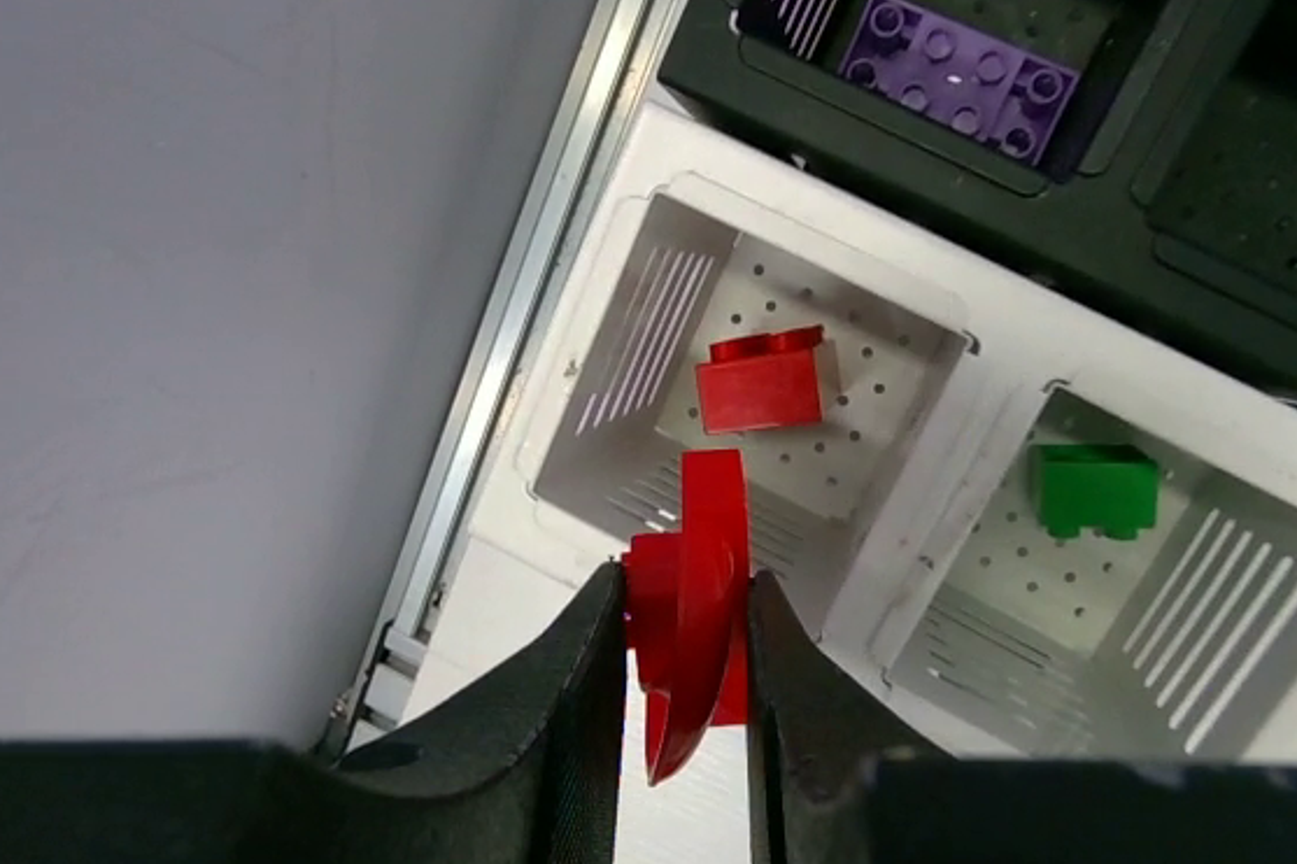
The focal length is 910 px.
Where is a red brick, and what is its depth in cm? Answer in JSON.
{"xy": [764, 383], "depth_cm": 24.0}
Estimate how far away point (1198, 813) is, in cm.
3.3
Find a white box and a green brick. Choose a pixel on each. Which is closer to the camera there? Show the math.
White box: pixel (990, 376), depth ≈ 18.8 cm
Green brick: pixel (1095, 490), depth ≈ 25.8 cm
Compare the depths: 18.8 < 25.8
Closer to the camera: white box
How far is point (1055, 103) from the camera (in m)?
0.260
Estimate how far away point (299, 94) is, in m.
0.228
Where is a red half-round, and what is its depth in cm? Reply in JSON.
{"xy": [699, 574], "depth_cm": 13.1}
